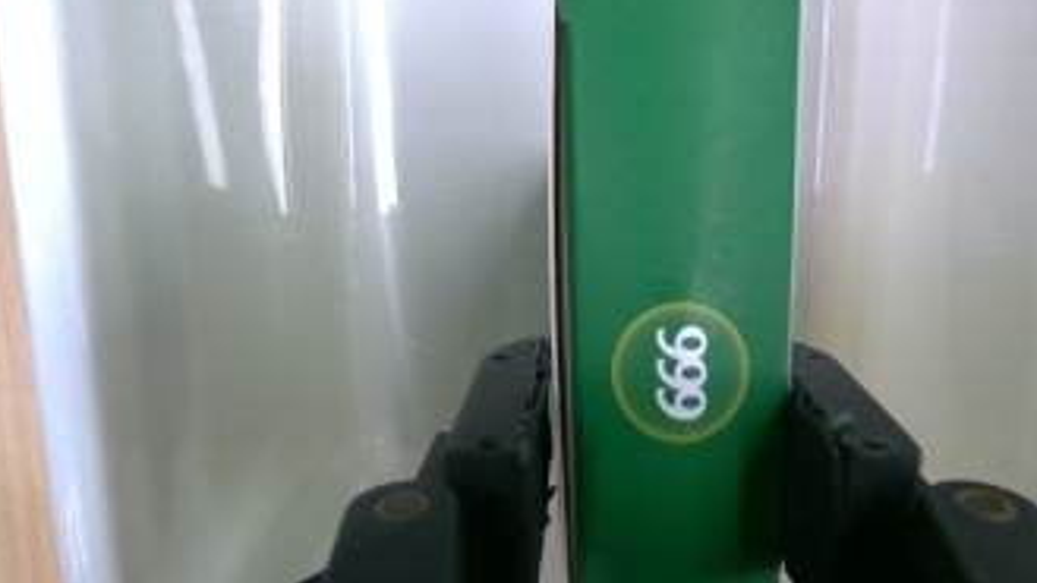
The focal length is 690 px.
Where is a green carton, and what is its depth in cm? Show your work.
Location: (679, 48)
Opposite edges: (562, 351), (786, 351)
Size in pixels = 786 − 562 = 224 px
Actual size ≈ 2.7 cm
Distance from the camera = focal length × actual size ÷ size in pixels = 690 × 2.7 ÷ 224 = 8.3 cm
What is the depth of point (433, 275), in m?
0.214
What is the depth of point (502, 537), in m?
0.078
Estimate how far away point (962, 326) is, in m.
0.233
